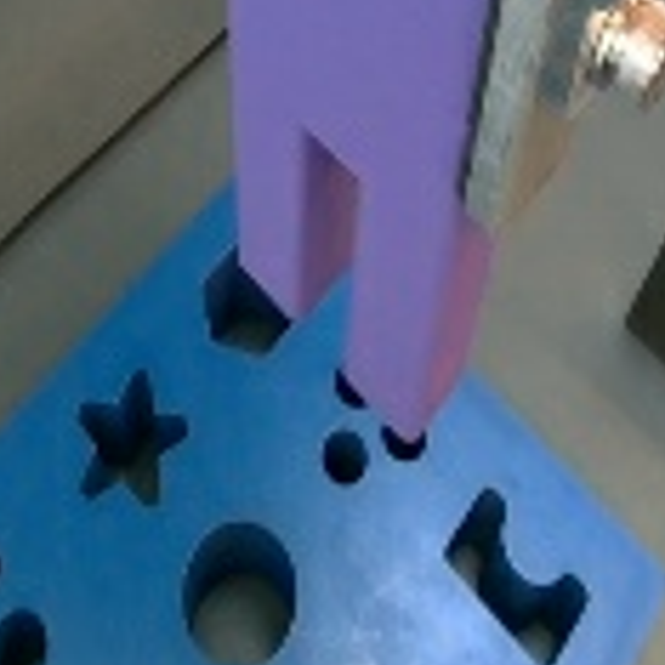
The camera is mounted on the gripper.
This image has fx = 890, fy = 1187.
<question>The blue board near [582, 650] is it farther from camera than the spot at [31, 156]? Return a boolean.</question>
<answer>false</answer>
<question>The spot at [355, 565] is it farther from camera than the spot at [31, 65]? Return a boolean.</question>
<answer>false</answer>
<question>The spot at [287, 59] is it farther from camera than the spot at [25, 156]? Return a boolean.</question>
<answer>false</answer>
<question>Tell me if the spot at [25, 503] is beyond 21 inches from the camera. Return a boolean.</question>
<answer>false</answer>
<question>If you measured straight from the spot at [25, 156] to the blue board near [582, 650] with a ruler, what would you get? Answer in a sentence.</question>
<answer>A straight line from the spot at [25, 156] to the blue board near [582, 650] would be 12.2 inches long.</answer>
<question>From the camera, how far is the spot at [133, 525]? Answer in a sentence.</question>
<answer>From where the picture was taken, the spot at [133, 525] is about 13.7 inches away.</answer>
